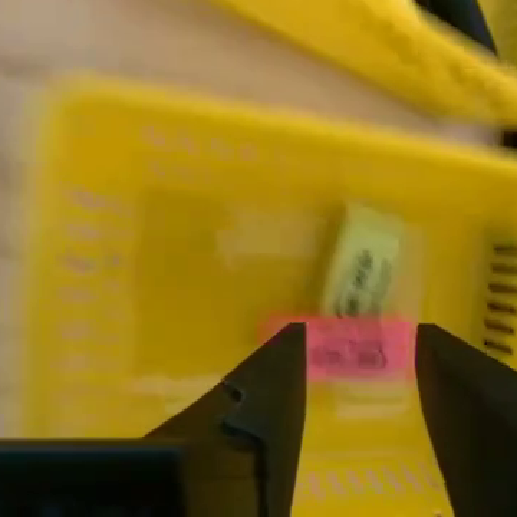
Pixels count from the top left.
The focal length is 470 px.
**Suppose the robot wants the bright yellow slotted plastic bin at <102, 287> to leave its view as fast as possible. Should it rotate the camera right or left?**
right

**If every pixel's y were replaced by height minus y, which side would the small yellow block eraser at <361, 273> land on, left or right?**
right

